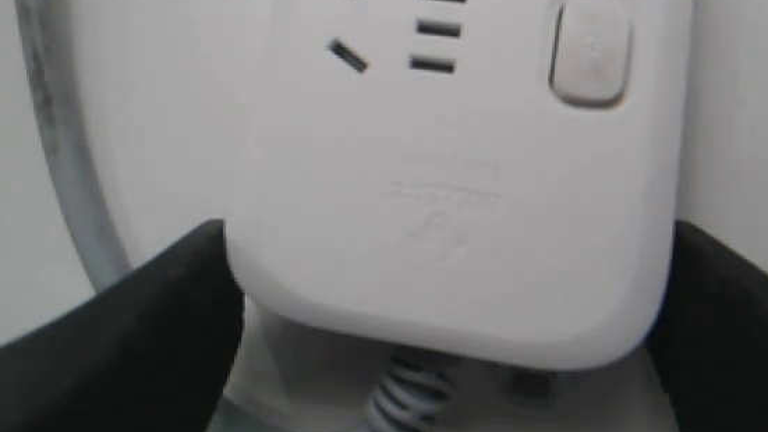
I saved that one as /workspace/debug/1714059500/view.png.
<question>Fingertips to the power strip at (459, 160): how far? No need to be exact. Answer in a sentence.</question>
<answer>Right now, the power strip at (459, 160) is 31 millimeters from the gripper tips.</answer>
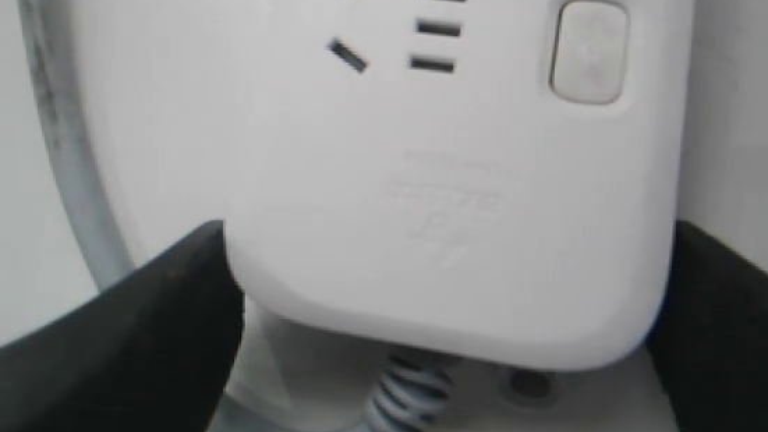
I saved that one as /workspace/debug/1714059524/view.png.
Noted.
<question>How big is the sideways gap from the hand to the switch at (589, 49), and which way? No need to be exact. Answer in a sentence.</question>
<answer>The lateral move that lines the hand up with the switch at (589, 49) is 19 millimeters right.</answer>
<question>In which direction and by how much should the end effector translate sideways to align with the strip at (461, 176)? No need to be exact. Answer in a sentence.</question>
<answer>The sideways correction needed to align the end effector with the strip at (461, 176) is 1 millimeter right.</answer>
